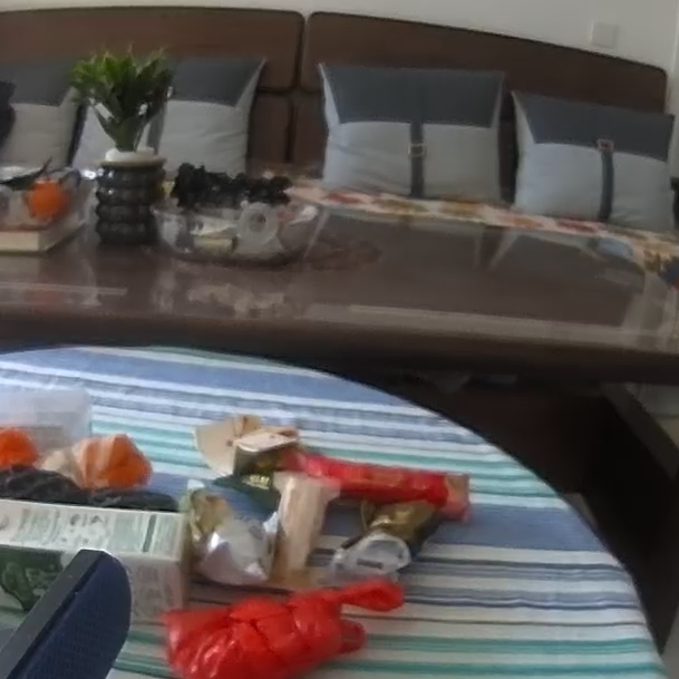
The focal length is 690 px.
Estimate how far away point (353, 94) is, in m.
2.026
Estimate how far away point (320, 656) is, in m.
0.303
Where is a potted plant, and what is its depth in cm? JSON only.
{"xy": [125, 89], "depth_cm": 83.8}
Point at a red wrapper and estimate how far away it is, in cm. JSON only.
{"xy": [360, 482], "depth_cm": 44.0}
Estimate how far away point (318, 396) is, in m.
0.618
